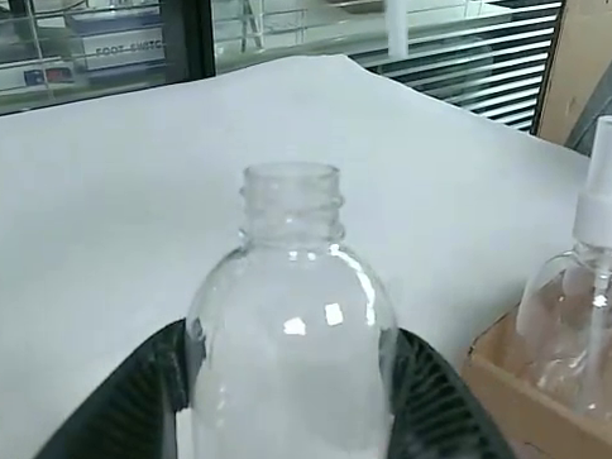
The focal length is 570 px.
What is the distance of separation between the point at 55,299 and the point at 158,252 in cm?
6.9

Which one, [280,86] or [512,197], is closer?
[512,197]

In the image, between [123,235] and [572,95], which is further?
[572,95]

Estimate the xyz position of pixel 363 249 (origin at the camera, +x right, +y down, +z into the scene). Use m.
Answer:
(0.038, 0.014, 0.379)

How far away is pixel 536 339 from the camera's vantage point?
240 mm

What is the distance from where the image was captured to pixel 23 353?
0.954 feet

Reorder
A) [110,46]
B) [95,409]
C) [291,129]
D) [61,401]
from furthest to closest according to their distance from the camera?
1. [110,46]
2. [291,129]
3. [61,401]
4. [95,409]

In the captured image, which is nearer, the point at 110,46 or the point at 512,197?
the point at 512,197

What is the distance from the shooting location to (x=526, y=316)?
0.24 meters

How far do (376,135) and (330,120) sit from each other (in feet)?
0.18

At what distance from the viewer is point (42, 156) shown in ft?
1.59

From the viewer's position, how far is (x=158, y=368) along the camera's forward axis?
0.364 feet

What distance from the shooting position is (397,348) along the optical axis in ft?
0.40

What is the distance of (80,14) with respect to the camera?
73.7 cm

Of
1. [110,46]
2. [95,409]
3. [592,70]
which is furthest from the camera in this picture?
[592,70]

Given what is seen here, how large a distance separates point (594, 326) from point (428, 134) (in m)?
0.35

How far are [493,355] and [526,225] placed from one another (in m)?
0.19

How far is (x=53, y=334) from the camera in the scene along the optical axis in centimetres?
30.3

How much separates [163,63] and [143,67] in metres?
0.03

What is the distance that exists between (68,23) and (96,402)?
751mm

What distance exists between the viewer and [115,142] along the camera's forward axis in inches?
20.24

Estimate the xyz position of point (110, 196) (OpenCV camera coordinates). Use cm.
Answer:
(-14.7, -2.5, 43.0)

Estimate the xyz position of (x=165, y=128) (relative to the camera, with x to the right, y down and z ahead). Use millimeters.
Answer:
(-135, -96, 547)
